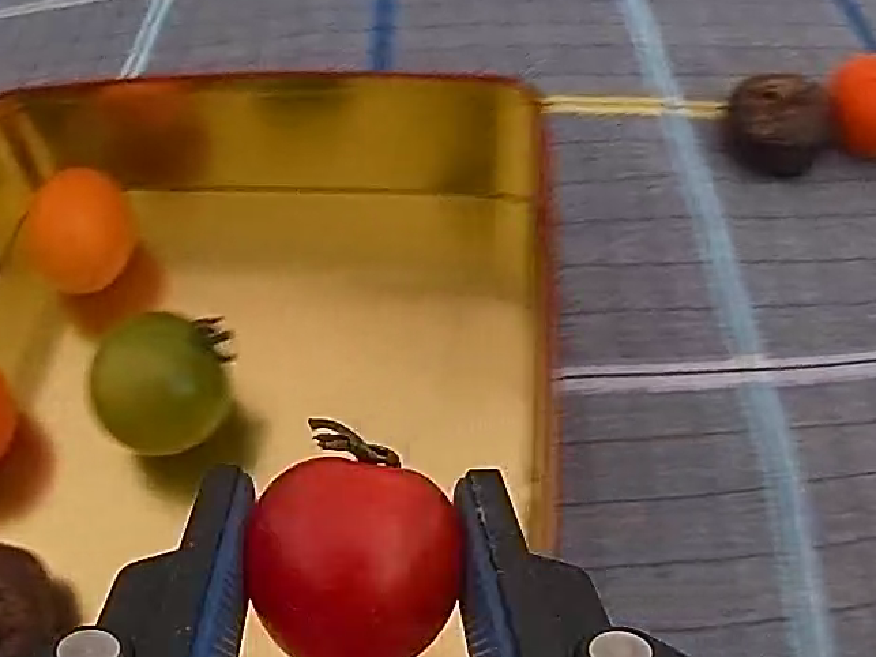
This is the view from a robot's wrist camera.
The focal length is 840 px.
Is the red tomato at (352, 566) more than 0.05 m in width? (yes/no)

no

